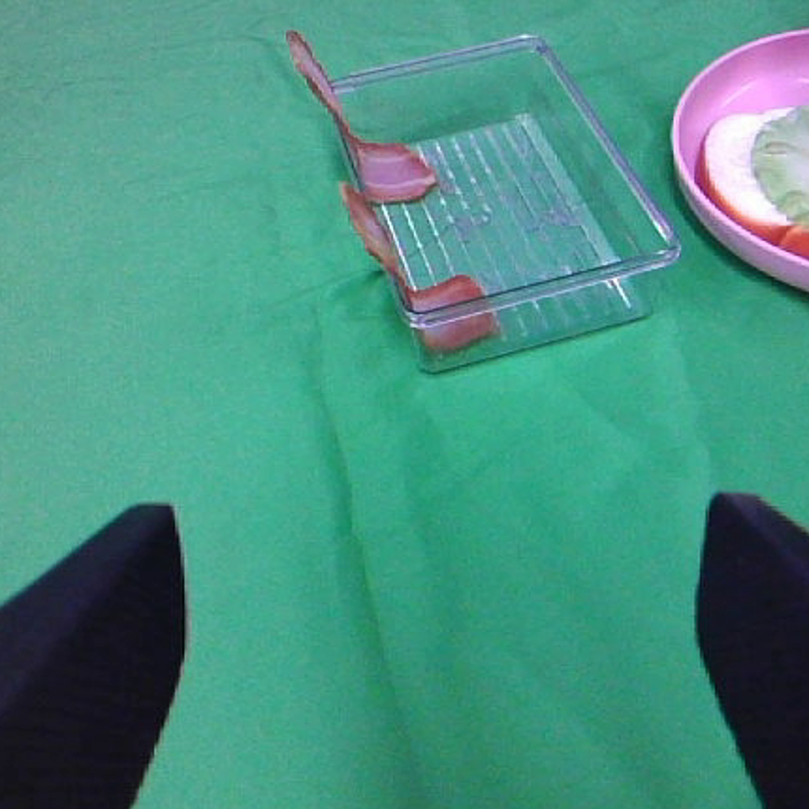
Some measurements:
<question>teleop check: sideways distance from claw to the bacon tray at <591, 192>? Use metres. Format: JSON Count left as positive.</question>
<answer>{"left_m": -0.091}</answer>
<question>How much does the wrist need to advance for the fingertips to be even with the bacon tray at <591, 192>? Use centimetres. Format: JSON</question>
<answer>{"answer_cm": 40.3}</answer>
